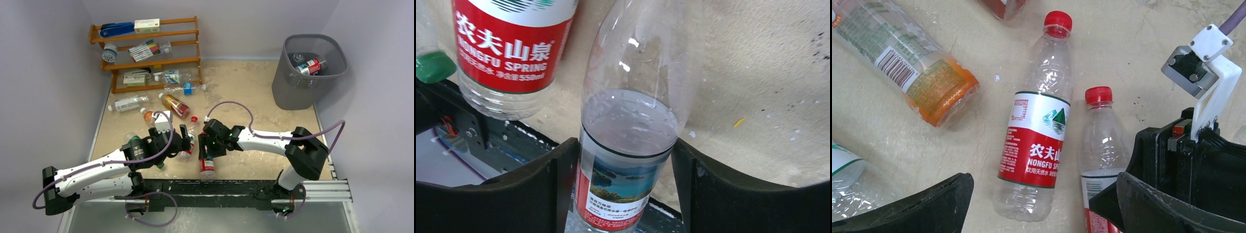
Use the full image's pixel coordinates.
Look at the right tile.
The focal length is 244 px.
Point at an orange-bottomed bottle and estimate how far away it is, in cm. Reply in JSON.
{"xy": [897, 59], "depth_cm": 20.5}
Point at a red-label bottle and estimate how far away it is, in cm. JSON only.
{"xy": [1034, 148], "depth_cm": 23.8}
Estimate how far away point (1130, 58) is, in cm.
34.4
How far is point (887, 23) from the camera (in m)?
0.205
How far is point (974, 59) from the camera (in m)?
0.282
